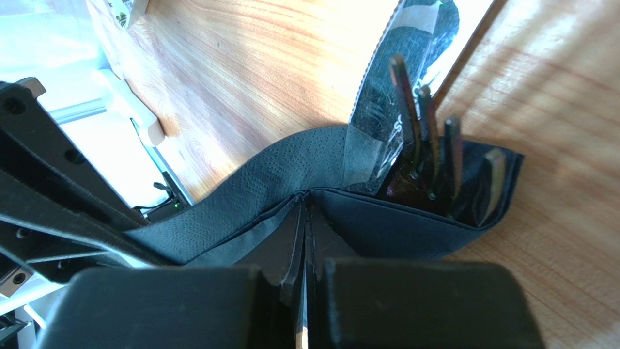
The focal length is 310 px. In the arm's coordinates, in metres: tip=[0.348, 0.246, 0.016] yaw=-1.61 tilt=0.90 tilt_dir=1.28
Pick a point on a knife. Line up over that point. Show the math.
Knife: at (406, 97)
Spot straight below the gripper: (313, 203)
Offset right in the image ≈ 0.042 m
Offset up in the image ≈ 0.073 m
Image right, in the arm's axes = (cos(yaw), sin(yaw)) = (cos(-1.61), sin(-1.61)) = (-0.039, -0.999)
Image up, in the arm's axes = (-sin(yaw), cos(yaw)) = (0.999, -0.039)
Move = offset right * image right + offset up * image up = 0.042 * (-0.039, -0.999) + 0.073 * (0.999, -0.039) = (0.071, -0.045) m
New position = tip + move = (0.348, 0.246) + (0.071, -0.045) = (0.419, 0.201) m
Length of the move = sqrt(0.071^2 + (-0.045)^2) = 0.084 m
Lined up before the move (within 0.02 m)? 0.084 >= 0.02, so no
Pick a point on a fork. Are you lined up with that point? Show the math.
Fork: at (426, 138)
Spot straight below the gripper: (313, 203)
Offset right in the image ≈ 0.049 m
Offset up in the image ≈ 0.065 m
Image right, in the arm's axes = (cos(yaw), sin(yaw)) = (cos(-1.61), sin(-1.61)) = (-0.039, -0.999)
Image up, in the arm's axes = (-sin(yaw), cos(yaw)) = (0.999, -0.039)
Move = offset right * image right + offset up * image up = 0.049 * (-0.039, -0.999) + 0.065 * (0.999, -0.039) = (0.063, -0.051) m
New position = tip + move = (0.348, 0.246) + (0.063, -0.051) = (0.411, 0.195) m
Length of the move = sqrt(0.063^2 + (-0.051)^2) = 0.081 m
Lined up (within 0.02 m)? 0.081 >= 0.02, so no
